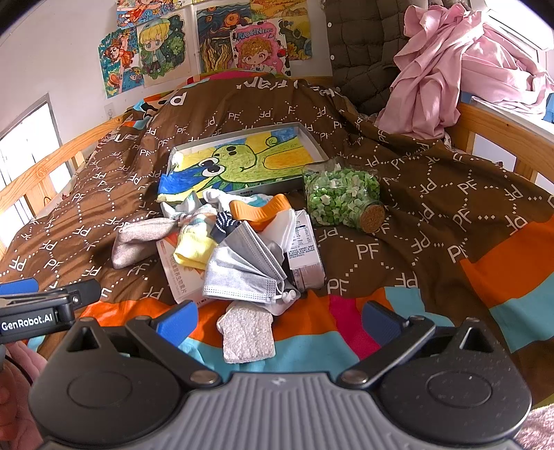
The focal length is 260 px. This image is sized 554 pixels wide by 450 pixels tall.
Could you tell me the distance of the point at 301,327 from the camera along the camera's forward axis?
0.266 m

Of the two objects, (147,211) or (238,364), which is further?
(147,211)

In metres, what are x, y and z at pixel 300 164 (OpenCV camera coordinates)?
(0.049, -0.182, 0.591)

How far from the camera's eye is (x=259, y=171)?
58.5 centimetres

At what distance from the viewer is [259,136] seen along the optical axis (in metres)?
0.673

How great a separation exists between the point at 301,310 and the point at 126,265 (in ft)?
0.983

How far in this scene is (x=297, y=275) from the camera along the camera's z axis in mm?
323

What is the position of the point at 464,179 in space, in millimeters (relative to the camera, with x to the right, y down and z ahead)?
(286, -96, 315)

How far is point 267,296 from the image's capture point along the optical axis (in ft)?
0.968

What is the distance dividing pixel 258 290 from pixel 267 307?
2.2cm

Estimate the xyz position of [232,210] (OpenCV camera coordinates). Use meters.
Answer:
(-0.070, -0.046, 0.378)

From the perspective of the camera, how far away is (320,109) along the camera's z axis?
696 millimetres

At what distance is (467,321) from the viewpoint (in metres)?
0.072

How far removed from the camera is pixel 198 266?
0.329 meters

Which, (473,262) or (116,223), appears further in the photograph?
(116,223)

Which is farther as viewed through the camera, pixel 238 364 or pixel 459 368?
pixel 238 364

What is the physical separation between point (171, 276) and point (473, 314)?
0.382 metres

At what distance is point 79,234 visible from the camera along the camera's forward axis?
1.295ft

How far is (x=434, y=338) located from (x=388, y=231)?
1.066 ft

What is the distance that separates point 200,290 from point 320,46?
1227 millimetres

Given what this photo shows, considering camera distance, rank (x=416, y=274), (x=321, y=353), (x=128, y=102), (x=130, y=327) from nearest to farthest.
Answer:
(x=130, y=327)
(x=321, y=353)
(x=416, y=274)
(x=128, y=102)

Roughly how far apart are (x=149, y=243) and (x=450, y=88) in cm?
66.6

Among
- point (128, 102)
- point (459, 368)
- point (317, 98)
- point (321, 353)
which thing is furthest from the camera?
point (128, 102)
